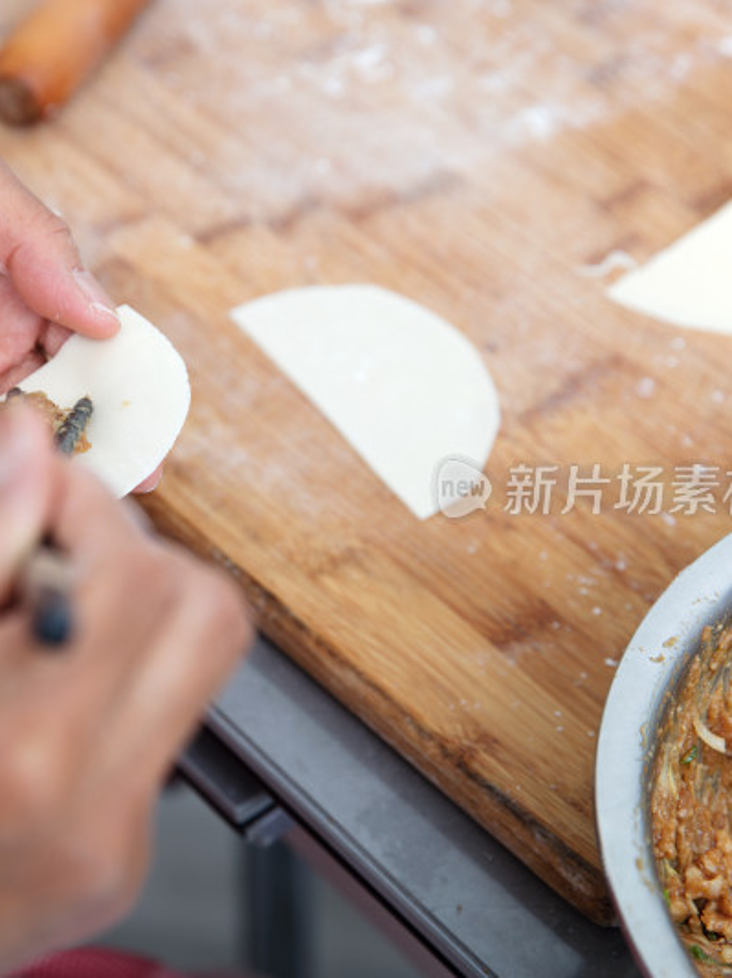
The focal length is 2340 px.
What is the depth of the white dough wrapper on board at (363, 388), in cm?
67.8
